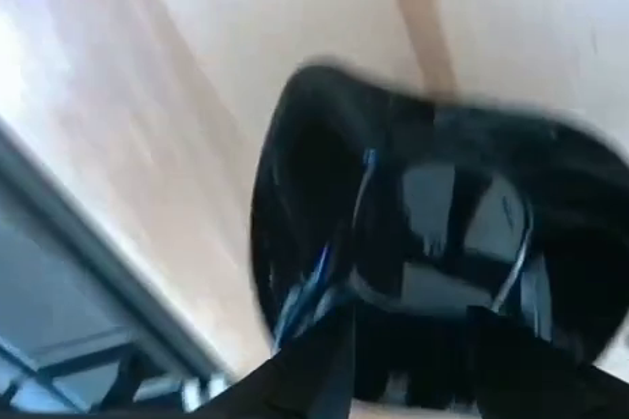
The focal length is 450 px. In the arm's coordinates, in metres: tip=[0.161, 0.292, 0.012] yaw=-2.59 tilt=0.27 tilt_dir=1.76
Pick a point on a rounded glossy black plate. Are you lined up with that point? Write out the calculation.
Rounded glossy black plate: at (448, 259)
Spot straight below the gripper: (411, 322)
Offset right in the picture ≈ 0.007 m
Offset up in the picture ≈ 0.021 m
Picture right, in the arm's axes = (cos(yaw), sin(yaw)) = (cos(-2.59), sin(-2.59)) = (-0.852, -0.524)
Picture up, in the arm's axes = (-sin(yaw), cos(yaw)) = (0.524, -0.852)
Move = offset right · picture right + offset up · picture up = 0.007 · (-0.852, -0.524) + 0.021 · (0.524, -0.852) = (0.005, -0.022) m
Goal = tip + move = (0.161, 0.292) + (0.005, -0.022) = (0.166, 0.270) m
Length of the move = √(0.005² + (-0.022)²) = 0.023 m
Lined up (within 0.02 m)? 0.023 ≥ 0.02, so no
